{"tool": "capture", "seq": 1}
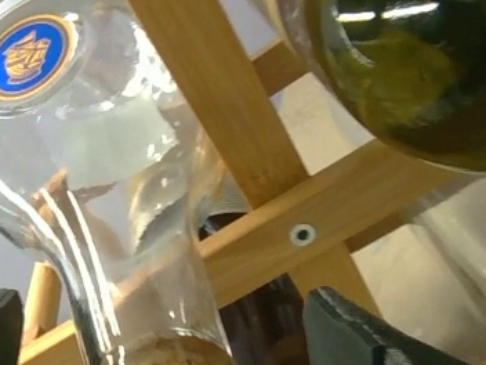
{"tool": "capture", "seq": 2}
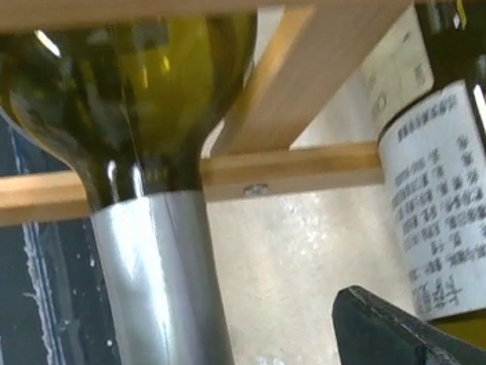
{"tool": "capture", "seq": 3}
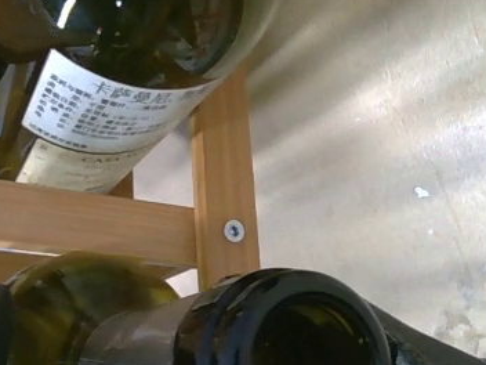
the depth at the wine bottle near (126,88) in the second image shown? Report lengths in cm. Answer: 13.1 centimetres
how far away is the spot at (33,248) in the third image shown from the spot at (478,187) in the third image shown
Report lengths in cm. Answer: 16.6 centimetres
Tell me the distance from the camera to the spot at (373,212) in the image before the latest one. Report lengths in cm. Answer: 25.4 centimetres
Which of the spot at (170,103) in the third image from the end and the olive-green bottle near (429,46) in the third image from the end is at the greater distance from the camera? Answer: The spot at (170,103) in the third image from the end
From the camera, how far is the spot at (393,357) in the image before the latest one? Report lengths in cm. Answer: 11.2 centimetres
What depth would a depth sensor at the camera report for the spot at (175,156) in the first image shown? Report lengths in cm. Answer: 15.5 centimetres
